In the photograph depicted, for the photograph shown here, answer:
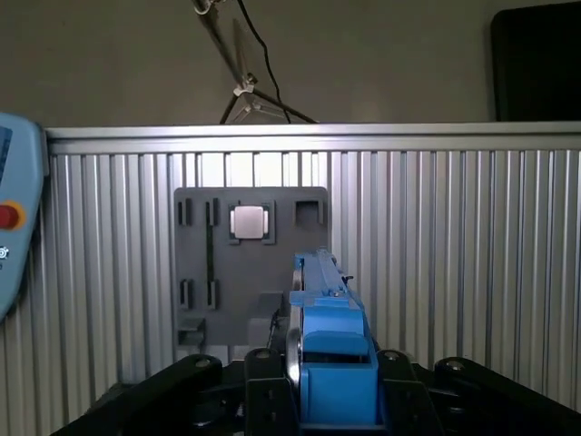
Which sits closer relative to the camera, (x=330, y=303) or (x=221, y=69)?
(x=330, y=303)

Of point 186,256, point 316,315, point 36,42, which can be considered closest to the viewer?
point 316,315

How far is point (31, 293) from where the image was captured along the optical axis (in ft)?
1.619

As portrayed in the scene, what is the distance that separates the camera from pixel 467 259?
484 millimetres

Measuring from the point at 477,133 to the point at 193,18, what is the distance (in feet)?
3.846

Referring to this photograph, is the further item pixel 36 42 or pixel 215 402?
pixel 36 42

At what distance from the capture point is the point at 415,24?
1254mm

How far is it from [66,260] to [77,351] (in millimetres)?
130

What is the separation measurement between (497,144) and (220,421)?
1.673ft

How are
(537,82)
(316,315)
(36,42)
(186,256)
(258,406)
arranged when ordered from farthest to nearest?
(36,42) → (537,82) → (186,256) → (316,315) → (258,406)

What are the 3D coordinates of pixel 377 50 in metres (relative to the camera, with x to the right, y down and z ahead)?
(0.302, -0.603, 1.257)

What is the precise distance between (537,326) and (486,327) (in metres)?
0.072

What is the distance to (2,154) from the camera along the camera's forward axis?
0.445m

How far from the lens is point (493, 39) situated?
1.218 m

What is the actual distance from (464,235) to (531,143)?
155 millimetres

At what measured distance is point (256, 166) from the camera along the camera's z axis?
0.484 m

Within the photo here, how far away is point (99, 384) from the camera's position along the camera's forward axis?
19.62 inches

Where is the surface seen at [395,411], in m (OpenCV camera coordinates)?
(0.022, 0.041, 0.076)

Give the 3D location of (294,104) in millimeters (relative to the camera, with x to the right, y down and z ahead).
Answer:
(8, -409, 1263)

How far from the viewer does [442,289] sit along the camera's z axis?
486 mm

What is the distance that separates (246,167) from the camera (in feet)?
1.583

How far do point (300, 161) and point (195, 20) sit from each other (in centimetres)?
108.0

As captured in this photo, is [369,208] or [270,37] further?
[270,37]
